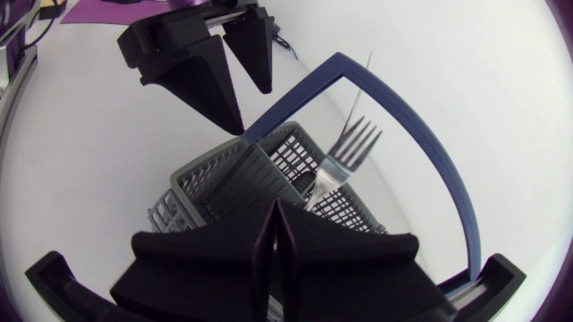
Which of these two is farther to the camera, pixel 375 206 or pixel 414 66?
pixel 414 66

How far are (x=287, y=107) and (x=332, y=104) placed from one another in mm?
687

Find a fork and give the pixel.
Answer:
(345, 156)

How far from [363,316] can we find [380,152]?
711 mm

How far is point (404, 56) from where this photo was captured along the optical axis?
555 mm

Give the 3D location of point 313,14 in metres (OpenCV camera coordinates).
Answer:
(0.164, -0.629, 0.779)

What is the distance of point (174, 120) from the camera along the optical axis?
10.32 inches

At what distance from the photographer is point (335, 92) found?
0.757m

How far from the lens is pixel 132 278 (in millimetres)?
32

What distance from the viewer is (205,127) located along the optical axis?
29.3 centimetres

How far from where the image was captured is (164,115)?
0.834 ft

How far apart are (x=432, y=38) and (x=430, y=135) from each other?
2.286 feet

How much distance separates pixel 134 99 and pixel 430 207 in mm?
816

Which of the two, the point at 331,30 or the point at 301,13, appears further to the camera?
the point at 301,13

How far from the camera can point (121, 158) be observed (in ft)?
0.594

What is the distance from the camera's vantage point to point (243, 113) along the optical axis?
0.371 meters

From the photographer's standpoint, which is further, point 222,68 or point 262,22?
point 262,22

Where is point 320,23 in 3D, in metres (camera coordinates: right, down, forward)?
(0.189, -0.563, 0.762)
